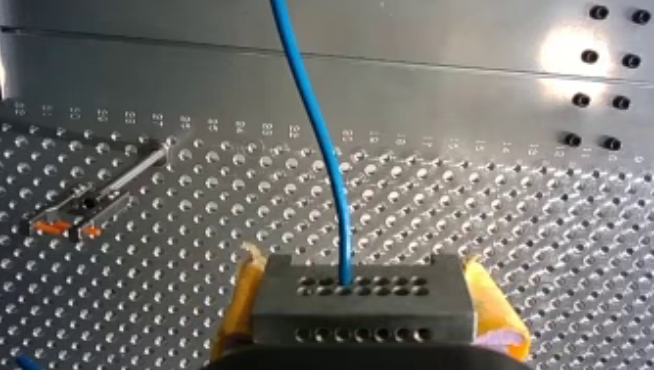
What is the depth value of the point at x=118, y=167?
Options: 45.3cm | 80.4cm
45.3cm
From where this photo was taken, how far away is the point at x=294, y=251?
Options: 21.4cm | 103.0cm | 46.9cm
46.9cm
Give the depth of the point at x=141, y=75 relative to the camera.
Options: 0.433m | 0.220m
0.433m
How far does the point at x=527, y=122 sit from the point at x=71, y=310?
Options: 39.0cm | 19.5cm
39.0cm
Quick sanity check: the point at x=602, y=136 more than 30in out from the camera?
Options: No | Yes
No
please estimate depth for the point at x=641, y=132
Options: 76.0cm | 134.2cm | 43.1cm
43.1cm
